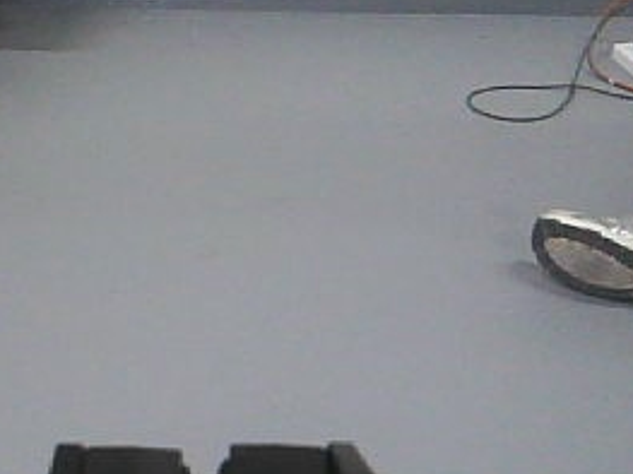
| the spot at pixel [521, 246]/the spot at pixel [513, 44] closer to camera | The spot at pixel [521, 246]. |
| estimated depth of the spot at pixel [499, 25] | 8.5ft. |
| the spot at pixel [46, 95] distance to camera | 7.2ft. |
